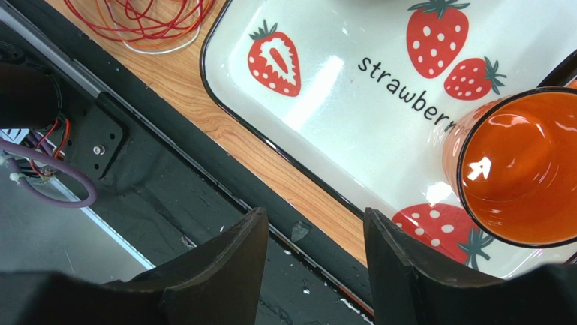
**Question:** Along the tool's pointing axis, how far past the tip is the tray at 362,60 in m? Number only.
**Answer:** 0.166

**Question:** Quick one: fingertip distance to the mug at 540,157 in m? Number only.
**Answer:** 0.197

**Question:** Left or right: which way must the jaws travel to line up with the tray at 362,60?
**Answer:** right

